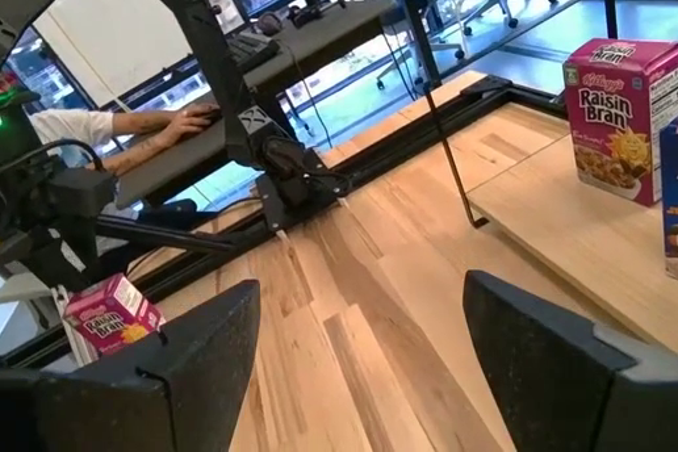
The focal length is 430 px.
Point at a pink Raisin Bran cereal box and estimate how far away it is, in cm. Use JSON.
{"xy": [626, 76], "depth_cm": 30.5}
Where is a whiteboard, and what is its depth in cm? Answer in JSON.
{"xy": [118, 26], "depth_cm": 261.6}
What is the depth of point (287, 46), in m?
1.065
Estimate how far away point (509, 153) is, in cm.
57.1
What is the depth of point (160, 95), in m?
2.861
